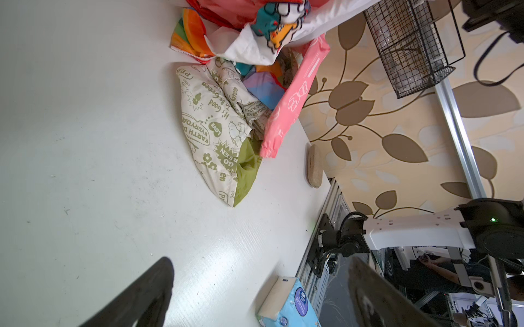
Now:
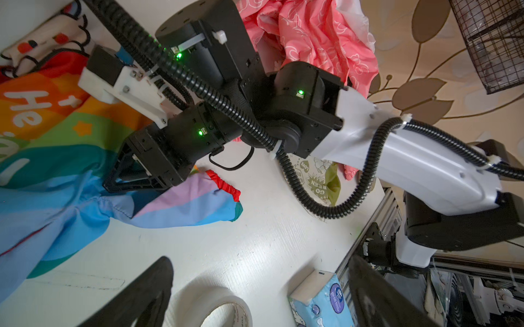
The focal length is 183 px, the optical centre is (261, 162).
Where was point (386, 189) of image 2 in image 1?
[330, 179]
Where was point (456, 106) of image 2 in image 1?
[377, 105]
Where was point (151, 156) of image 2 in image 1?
moved
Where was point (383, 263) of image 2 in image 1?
[337, 251]
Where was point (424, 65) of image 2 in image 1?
[351, 70]
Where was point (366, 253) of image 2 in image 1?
[321, 245]
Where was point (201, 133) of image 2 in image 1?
moved
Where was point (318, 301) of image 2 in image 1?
[285, 312]
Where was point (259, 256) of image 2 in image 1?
[222, 285]
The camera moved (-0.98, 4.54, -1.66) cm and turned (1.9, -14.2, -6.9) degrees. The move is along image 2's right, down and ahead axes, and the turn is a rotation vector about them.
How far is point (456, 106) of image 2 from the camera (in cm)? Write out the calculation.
Same point in image 1: (377, 105)
Lens distortion: small
Corrected for the turn = (377, 105) rotated by (-1.9, 14.2, 6.9) degrees = (460, 120)
Disparity in y = 120 − 106 = 14 px
Pixels from centre = 120 − 162 = -42 px
Depth = (focal length × move down − pixels from centre × move ahead) / disparity = (183 × 4.54 − (-42) × (-1.66)) / 14 = (830.82 − 69.72) / 14 = 761.1 / 14 = 54.4 cm
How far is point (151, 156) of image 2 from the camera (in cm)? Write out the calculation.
Same point in image 1: it moved, so can't triangulate
Depth by eye ≈ 18.8 cm
